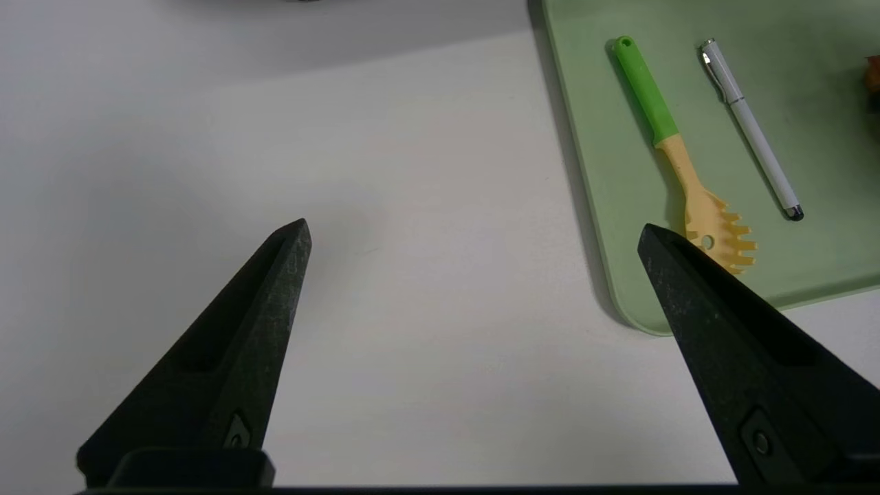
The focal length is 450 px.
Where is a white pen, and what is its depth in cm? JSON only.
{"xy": [749, 130], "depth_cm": 30.1}
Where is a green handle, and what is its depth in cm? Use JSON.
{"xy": [649, 96], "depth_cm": 29.4}
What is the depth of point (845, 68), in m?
0.32
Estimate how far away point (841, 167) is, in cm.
30.8
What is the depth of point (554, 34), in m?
0.30
